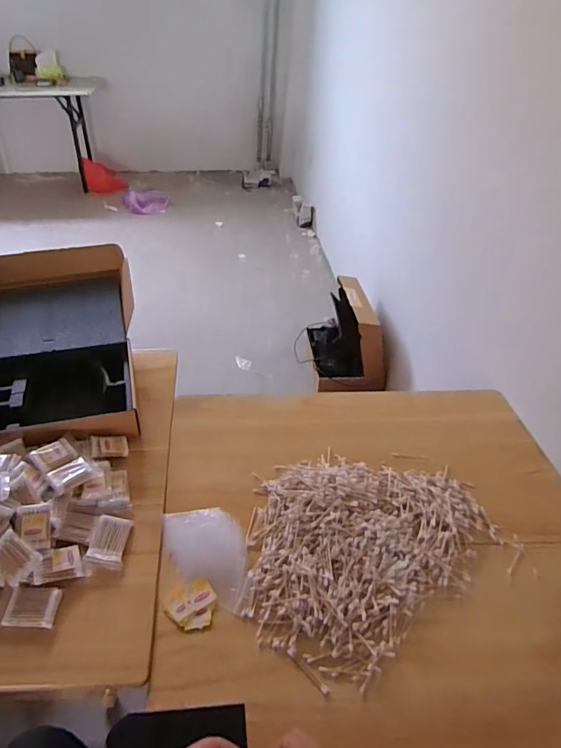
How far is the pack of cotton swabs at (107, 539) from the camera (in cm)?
79.3
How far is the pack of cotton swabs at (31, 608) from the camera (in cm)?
71.0
